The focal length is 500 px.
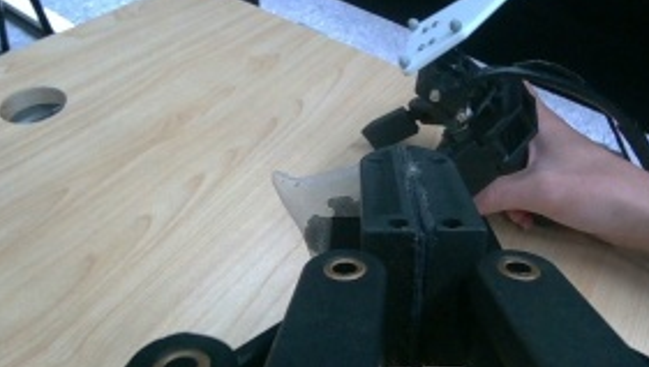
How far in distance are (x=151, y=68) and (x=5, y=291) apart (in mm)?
236

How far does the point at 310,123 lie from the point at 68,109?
198 millimetres

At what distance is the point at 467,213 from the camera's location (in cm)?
8.5

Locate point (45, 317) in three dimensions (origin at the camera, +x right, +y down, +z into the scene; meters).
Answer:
(-0.157, 0.076, 0.294)

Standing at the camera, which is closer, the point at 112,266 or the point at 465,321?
the point at 465,321

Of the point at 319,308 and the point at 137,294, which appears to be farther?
the point at 137,294

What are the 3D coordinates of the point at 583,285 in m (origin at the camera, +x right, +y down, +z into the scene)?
(0.169, 0.066, 0.317)

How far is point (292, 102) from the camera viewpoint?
0.440 metres

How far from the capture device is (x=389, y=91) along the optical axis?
0.458m

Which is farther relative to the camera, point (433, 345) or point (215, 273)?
point (215, 273)

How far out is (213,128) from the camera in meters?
0.411

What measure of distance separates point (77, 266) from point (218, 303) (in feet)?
0.304

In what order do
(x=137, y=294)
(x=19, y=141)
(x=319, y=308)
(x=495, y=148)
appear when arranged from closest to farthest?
(x=319, y=308)
(x=495, y=148)
(x=137, y=294)
(x=19, y=141)

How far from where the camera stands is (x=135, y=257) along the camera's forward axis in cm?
32.3

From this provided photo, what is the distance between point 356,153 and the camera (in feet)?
1.310

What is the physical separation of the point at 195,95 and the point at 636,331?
374mm

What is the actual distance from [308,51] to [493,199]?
26.6cm

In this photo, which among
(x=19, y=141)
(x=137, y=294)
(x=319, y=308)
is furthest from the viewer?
(x=19, y=141)

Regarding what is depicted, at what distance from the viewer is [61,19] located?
1628 millimetres

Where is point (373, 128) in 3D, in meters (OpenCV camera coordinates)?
(0.038, -0.043, 0.387)

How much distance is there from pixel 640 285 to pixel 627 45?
0.821m

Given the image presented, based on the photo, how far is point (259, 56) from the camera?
1.596ft

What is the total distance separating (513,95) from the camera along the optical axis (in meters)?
0.282
